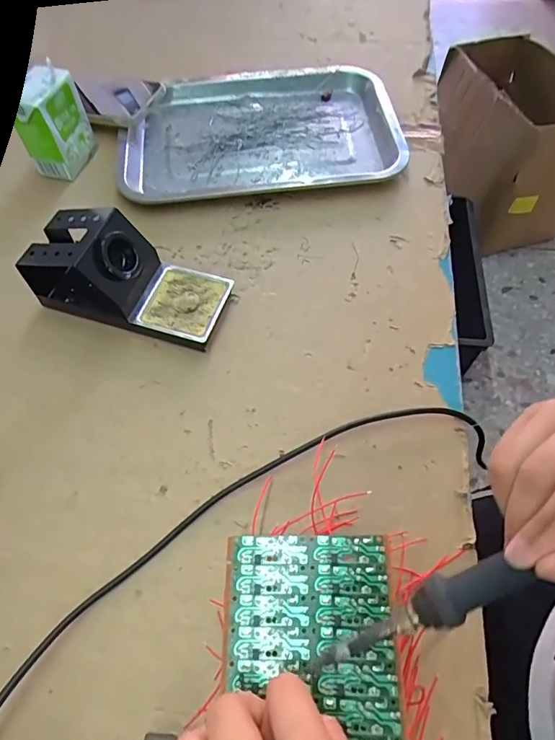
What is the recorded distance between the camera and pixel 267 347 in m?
0.409

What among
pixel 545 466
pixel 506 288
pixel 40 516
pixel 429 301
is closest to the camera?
pixel 545 466

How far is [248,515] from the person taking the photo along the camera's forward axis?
342 millimetres

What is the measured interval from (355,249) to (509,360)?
973mm

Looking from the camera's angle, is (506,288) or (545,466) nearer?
(545,466)

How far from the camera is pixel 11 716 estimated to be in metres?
0.283

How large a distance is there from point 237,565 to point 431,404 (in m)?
0.192

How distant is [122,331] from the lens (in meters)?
0.419

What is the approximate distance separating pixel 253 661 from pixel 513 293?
135.8 centimetres

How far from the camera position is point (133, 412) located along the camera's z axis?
1.254 feet

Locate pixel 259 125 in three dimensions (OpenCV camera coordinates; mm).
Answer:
(-20, -282, 549)

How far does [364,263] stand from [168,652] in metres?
0.350

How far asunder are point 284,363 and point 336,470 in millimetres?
100

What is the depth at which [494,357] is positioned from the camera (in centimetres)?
125.7

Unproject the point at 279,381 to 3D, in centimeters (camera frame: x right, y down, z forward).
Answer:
(0.1, 1.0, 39.1)

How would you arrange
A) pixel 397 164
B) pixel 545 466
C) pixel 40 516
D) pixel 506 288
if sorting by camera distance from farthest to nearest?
1. pixel 506 288
2. pixel 397 164
3. pixel 40 516
4. pixel 545 466

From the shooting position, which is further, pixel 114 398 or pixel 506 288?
pixel 506 288

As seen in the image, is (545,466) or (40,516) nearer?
(545,466)

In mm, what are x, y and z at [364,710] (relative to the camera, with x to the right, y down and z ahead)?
(45, 175, 244)

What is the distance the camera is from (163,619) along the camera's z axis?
310 mm

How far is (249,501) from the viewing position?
0.347m

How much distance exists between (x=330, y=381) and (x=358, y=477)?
83mm

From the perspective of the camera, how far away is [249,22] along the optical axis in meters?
0.638
